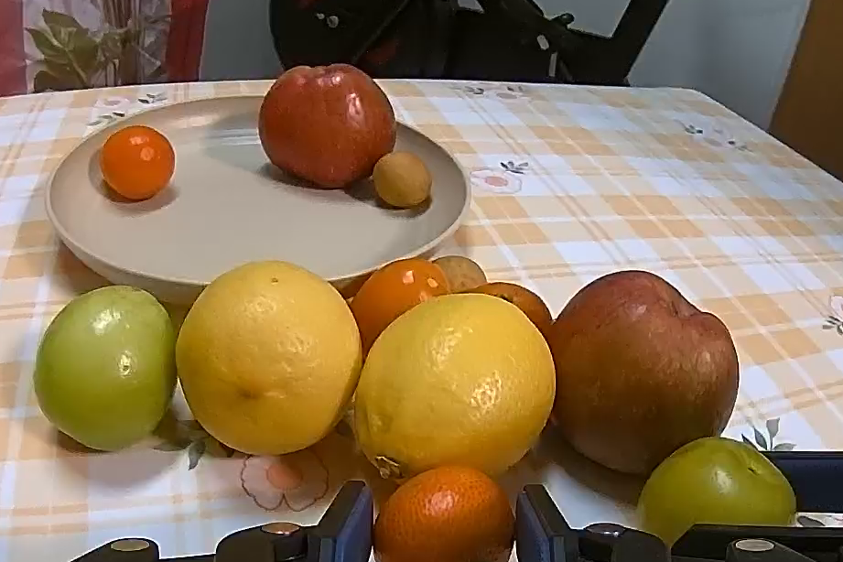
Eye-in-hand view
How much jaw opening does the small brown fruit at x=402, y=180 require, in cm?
about 3.0 cm
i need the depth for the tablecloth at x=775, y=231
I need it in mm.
about 397 mm
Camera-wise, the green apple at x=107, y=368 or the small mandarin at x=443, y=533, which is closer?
the small mandarin
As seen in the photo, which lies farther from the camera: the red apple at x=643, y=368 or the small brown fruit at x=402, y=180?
the small brown fruit
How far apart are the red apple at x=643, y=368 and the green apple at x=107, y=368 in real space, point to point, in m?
about 0.153 m
